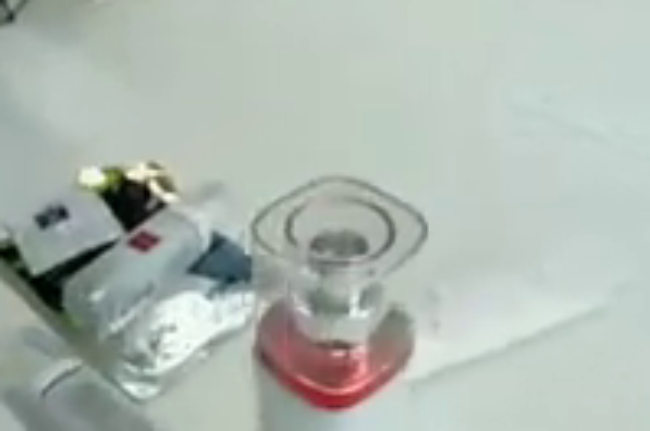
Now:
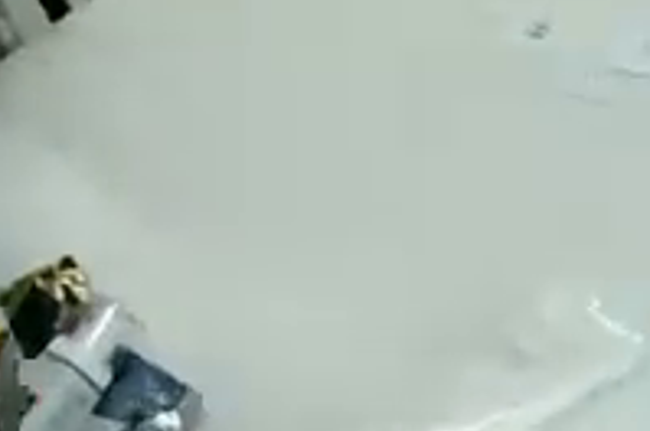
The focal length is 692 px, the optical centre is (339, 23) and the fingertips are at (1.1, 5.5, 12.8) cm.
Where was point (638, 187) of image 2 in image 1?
[611, 214]
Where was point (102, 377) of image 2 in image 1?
[204, 243]
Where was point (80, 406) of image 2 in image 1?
[184, 260]
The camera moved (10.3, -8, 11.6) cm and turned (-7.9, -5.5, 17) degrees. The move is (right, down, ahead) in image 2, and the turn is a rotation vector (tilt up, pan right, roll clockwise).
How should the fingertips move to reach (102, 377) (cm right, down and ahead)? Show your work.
Match in image 1: (204, 243)
Lens distortion: too large to triangulate
Depth ≈ 27.7 cm
Right of the camera ≈ -11.0 cm
Down from the camera ≈ 16.4 cm
From the fingertips = (right, down, depth) − fingertips = (-11.0, 16.4, 27.7) − (1.1, 5.5, 12.8) = (-12.1, 10.9, 14.9) cm
Between the fingers? no
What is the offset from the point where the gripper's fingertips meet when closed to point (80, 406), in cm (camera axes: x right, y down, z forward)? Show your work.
Match in image 1: (184, 260)
Lens distortion: too large to triangulate
Depth ≈ 26.2 cm
Right of the camera ≈ -11.8 cm
Down from the camera ≈ 17.3 cm
From the fingertips = (right, down, depth) − fingertips = (-11.8, 17.3, 26.2) − (1.1, 5.5, 12.8) = (-12.9, 11.8, 13.4) cm
Between the fingers? no
